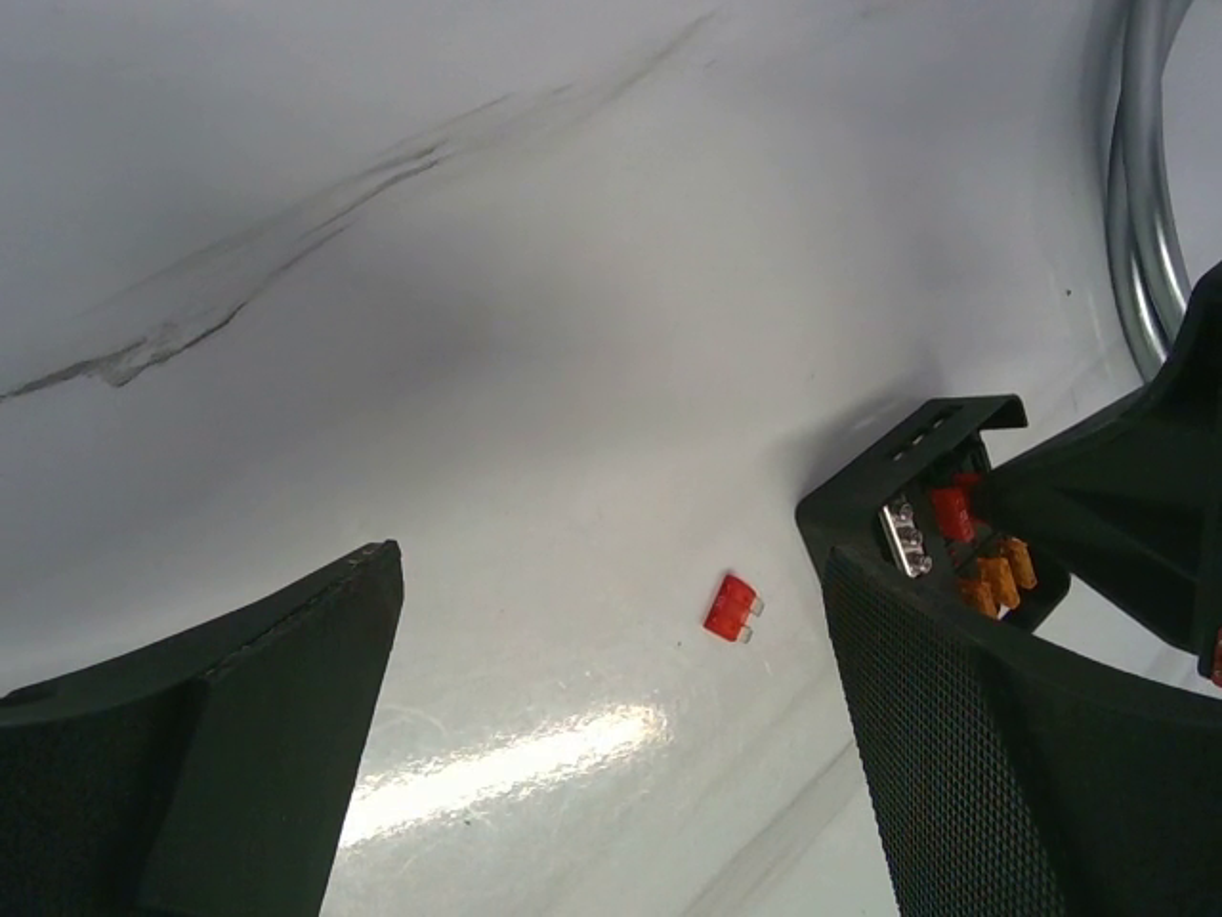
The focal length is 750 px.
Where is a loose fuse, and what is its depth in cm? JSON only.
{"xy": [732, 610], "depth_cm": 24.1}
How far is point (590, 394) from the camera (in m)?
0.215
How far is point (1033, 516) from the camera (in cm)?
23.1
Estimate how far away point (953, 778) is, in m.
0.087
